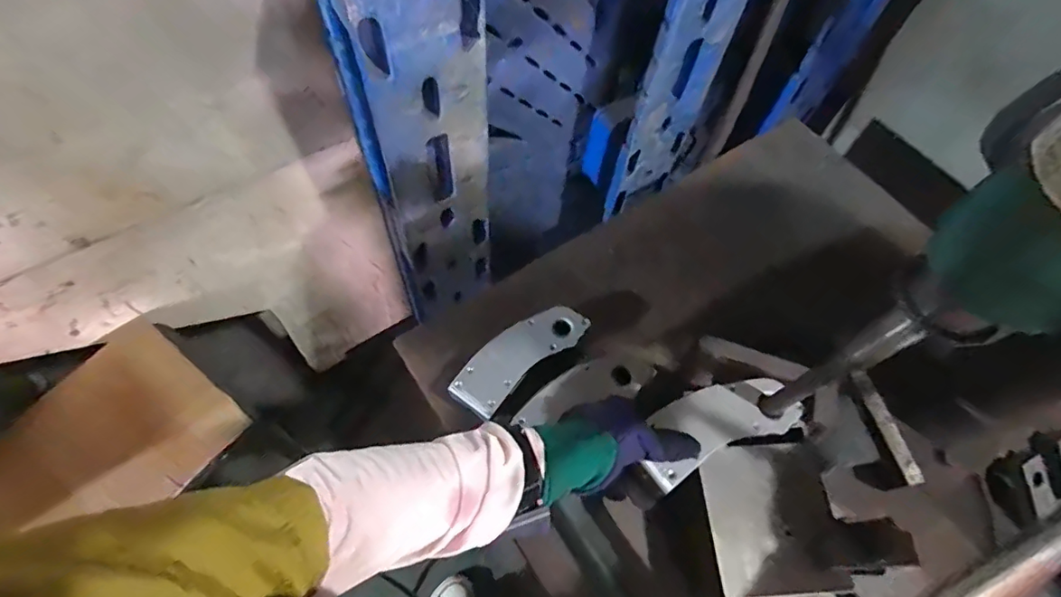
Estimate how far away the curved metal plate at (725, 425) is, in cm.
51.3
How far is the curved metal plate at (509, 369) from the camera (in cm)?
63.7
